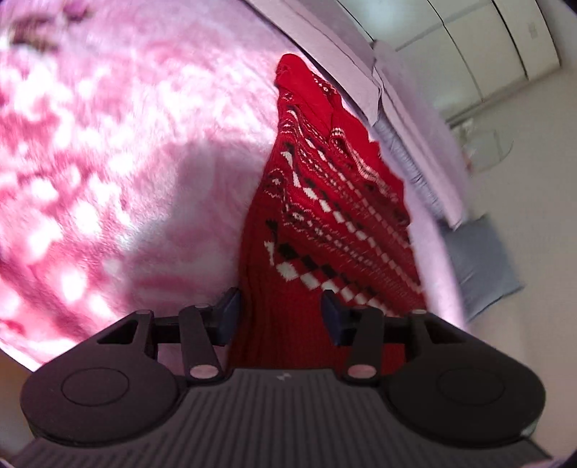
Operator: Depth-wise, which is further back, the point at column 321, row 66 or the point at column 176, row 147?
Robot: The point at column 321, row 66 is deeper.
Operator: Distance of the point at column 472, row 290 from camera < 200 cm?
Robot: Yes
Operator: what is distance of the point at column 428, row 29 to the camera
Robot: Approximately 145.4 cm.
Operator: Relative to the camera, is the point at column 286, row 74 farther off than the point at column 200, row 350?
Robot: Yes
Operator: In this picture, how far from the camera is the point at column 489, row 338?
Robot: Maybe 84.0 cm.
